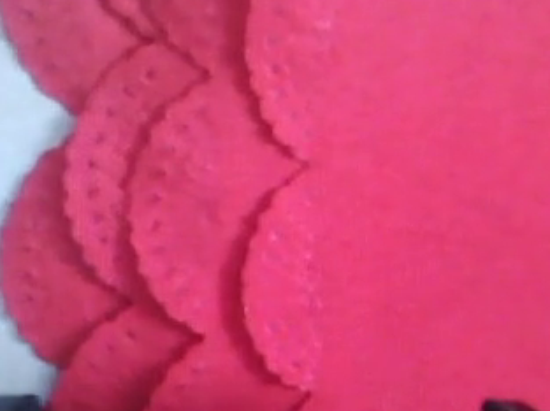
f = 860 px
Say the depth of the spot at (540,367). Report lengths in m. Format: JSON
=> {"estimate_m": 0.138}
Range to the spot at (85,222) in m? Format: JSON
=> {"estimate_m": 0.109}
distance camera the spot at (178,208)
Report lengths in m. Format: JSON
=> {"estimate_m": 0.111}
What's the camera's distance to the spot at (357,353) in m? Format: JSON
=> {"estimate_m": 0.127}
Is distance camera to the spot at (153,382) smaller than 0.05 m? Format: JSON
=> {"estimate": false}
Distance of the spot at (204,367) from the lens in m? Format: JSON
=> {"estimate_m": 0.120}
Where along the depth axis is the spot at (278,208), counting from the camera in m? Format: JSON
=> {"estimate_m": 0.115}
